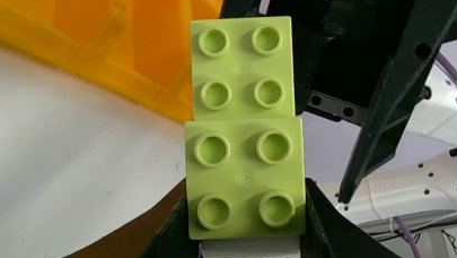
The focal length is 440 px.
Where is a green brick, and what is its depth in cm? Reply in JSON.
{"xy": [245, 164], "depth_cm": 12.1}
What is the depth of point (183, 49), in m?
0.529
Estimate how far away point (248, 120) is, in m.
0.122
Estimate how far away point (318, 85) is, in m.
0.245
